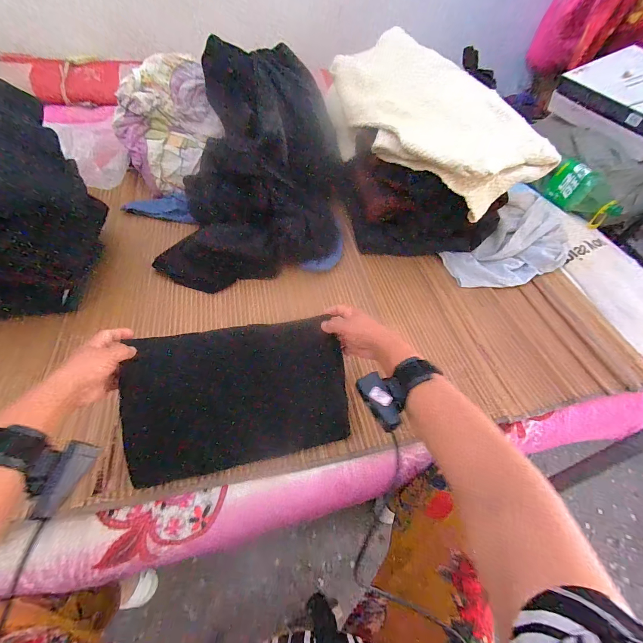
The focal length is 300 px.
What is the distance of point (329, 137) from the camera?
66.7cm

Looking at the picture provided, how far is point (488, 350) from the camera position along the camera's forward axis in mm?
588

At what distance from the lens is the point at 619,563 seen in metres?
0.73

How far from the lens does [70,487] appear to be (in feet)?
0.98

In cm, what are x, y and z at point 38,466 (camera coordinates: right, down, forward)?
(-26.5, 13.6, 28.0)

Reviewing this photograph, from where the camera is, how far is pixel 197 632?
61.7 centimetres

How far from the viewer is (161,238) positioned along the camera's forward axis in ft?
2.19

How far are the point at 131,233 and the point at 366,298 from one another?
21.23 inches

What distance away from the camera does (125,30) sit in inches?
43.03

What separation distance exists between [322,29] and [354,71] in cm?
104.6

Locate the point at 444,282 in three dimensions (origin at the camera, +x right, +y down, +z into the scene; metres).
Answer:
(0.277, -0.086, 0.671)

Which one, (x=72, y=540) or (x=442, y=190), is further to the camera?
(x=442, y=190)

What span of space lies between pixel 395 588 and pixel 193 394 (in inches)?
15.15

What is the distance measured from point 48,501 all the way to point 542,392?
702mm

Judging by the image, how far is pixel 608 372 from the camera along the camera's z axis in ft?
1.81

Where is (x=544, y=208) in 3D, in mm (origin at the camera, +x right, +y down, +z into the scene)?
(531, -269, 713)

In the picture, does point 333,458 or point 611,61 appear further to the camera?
point 611,61

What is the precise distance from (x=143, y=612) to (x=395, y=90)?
1.17m

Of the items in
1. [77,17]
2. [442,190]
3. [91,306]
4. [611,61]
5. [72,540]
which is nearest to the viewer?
[72,540]

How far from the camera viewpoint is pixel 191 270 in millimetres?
612

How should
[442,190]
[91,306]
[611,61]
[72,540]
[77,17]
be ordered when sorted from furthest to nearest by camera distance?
[77,17]
[611,61]
[442,190]
[91,306]
[72,540]

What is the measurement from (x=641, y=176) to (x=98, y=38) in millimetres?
1739

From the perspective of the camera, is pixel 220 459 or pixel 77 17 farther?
pixel 77 17
